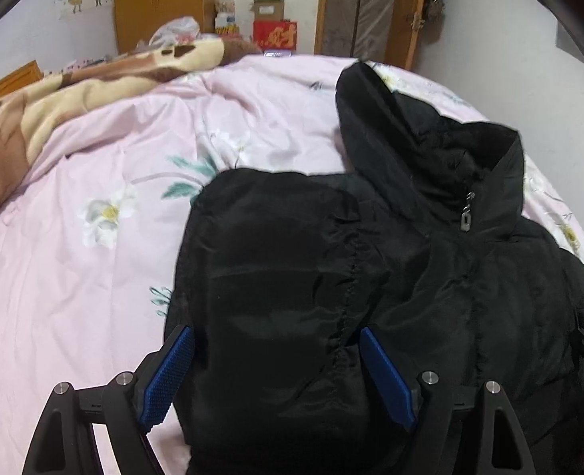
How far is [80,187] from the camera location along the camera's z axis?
10.01 inches

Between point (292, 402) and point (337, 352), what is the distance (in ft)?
0.10

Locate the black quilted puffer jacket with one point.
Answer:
(281, 292)

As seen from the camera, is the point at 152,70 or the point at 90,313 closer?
the point at 90,313

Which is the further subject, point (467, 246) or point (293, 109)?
point (293, 109)

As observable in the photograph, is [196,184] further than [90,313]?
Yes

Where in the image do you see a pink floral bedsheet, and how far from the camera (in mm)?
[93, 268], 184 mm

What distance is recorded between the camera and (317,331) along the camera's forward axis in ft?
0.35

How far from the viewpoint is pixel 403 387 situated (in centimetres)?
6.4

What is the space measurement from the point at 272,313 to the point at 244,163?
216 millimetres

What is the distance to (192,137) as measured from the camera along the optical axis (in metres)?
0.32

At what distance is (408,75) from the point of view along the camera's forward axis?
0.78 metres

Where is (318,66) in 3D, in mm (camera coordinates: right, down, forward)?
(96, -575, 681)

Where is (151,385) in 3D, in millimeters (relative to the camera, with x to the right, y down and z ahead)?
(-46, 47, 60)

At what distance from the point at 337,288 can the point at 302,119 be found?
32.7cm

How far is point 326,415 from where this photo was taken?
0.280 ft

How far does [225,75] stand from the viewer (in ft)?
1.53

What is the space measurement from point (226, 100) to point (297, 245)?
0.41 metres

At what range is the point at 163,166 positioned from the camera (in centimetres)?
25.7
